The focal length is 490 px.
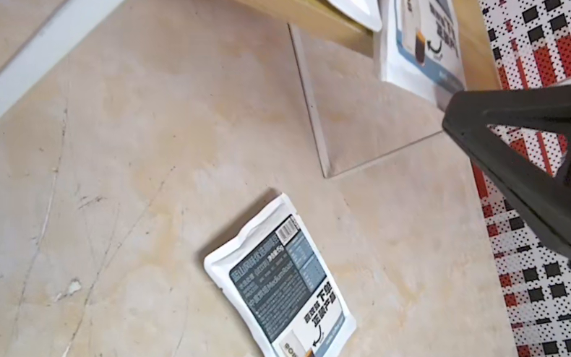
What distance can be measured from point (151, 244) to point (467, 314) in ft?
1.415

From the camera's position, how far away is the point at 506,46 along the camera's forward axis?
766 millimetres

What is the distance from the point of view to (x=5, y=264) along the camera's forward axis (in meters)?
0.231

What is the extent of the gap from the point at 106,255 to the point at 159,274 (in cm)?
3.2

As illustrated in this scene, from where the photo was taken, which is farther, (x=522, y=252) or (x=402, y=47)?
(x=522, y=252)

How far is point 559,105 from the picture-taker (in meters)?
0.199

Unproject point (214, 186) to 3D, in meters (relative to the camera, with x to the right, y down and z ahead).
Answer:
(-0.046, 0.007, 0.338)

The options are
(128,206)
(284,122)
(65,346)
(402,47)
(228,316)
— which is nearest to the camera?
(402,47)

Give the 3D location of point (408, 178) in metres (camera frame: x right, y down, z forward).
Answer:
(0.144, 0.001, 0.555)

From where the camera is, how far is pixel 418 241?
0.529 metres

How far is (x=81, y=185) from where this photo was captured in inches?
10.63

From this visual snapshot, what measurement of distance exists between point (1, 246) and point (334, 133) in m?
0.302

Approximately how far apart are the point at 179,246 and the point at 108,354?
2.87 inches

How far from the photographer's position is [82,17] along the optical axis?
14.3 cm

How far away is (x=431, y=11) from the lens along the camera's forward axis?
250mm

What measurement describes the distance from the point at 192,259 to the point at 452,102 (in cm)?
17.7

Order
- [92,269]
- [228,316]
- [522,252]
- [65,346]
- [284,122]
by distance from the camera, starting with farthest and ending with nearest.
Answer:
1. [522,252]
2. [284,122]
3. [228,316]
4. [92,269]
5. [65,346]

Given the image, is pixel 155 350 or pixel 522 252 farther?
pixel 522 252

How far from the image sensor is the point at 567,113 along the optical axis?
20.1 cm

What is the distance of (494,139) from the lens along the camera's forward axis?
0.206 metres

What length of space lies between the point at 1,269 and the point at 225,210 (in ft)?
0.459

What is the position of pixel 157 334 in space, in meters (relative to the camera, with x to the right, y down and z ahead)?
(-0.070, 0.082, 0.272)

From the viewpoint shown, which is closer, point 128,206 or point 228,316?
point 128,206
